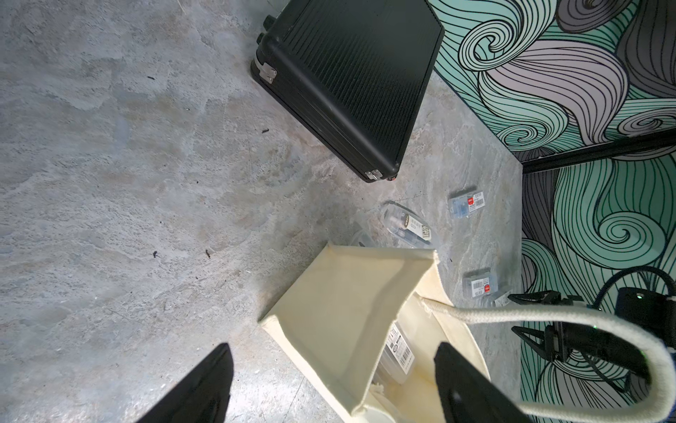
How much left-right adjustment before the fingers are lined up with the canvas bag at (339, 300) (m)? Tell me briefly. About 0.006 meters right.
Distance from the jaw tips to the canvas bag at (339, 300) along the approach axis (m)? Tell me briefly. Still 0.097 meters.
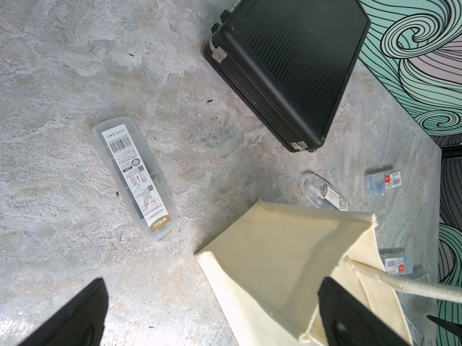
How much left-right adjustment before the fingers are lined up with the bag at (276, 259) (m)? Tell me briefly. About 0.062 meters right.
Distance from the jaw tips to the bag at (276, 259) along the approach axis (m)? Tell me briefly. Still 0.086 meters.
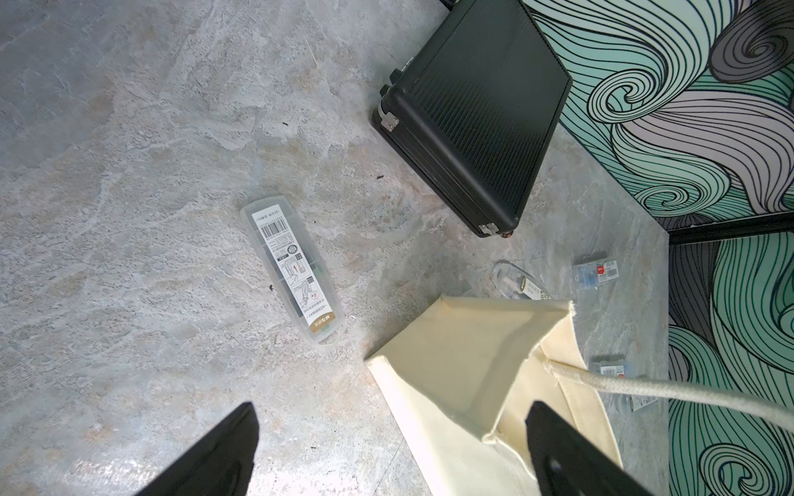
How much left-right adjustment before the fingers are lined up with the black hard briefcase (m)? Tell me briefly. About 0.095 meters right.
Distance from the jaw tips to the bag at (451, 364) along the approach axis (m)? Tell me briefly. Still 0.101 meters.
